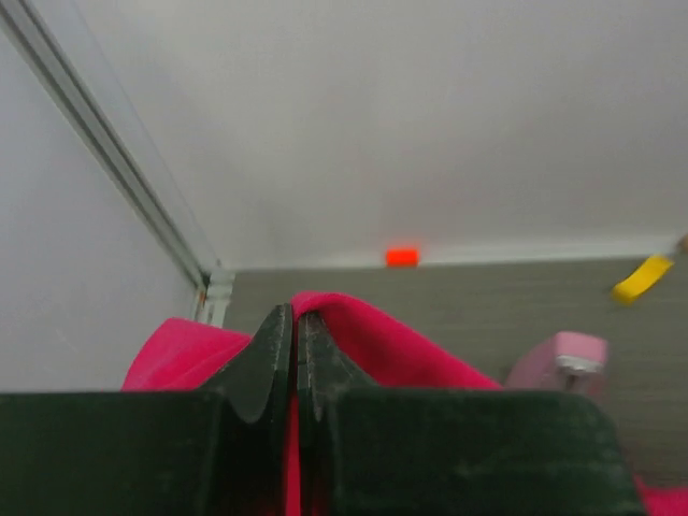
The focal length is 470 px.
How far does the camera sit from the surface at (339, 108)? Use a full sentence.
Looking through the camera, the surface at (339, 108) is about 55.2 cm away.
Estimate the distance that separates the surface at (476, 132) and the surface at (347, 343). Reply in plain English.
Straight-line distance, the surface at (476, 132) to the surface at (347, 343): 49.3 cm.
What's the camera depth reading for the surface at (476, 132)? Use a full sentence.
The depth of the surface at (476, 132) is 57.9 cm.
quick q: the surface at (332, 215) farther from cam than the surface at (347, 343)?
yes
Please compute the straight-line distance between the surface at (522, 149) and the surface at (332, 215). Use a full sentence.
A straight line from the surface at (522, 149) to the surface at (332, 215) would be 27.1 cm long.
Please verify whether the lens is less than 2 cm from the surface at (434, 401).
no
